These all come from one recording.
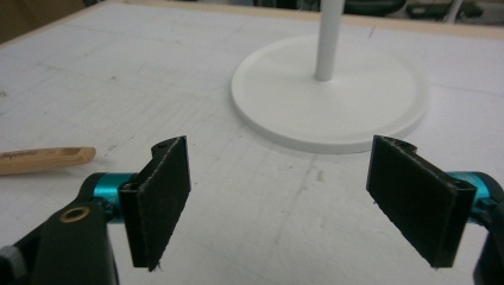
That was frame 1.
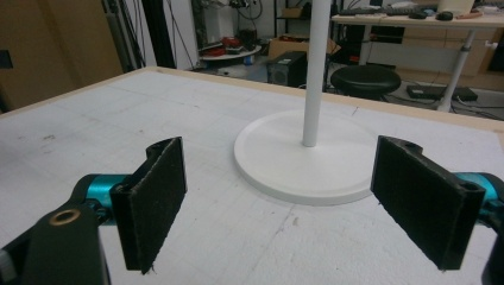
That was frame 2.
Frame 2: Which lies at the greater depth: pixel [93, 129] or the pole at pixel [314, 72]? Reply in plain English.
That's pixel [93, 129].

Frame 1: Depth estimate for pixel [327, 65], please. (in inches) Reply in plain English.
Depth: 10.6 inches.

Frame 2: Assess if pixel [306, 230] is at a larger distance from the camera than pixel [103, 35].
no

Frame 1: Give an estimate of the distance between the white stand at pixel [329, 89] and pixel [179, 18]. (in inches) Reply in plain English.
About 14.2 inches, straight-line.

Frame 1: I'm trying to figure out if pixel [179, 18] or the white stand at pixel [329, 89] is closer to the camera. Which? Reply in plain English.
the white stand at pixel [329, 89]

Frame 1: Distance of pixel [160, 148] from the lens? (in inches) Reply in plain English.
Pixel [160, 148] sits about 3.4 inches away.

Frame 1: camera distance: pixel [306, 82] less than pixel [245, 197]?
no

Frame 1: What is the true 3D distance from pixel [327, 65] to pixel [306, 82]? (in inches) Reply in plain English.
About 1.0 inches apart.

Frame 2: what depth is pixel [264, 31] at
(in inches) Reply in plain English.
The depth is 139.5 inches.

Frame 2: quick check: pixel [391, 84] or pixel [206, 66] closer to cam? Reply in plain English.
Looks like pixel [391, 84].

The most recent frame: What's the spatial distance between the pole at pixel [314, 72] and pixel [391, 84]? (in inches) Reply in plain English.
Roughly 39.9 inches in a straight line.

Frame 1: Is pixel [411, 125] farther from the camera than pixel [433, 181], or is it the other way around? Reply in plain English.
Pixel [411, 125] is the farther one.

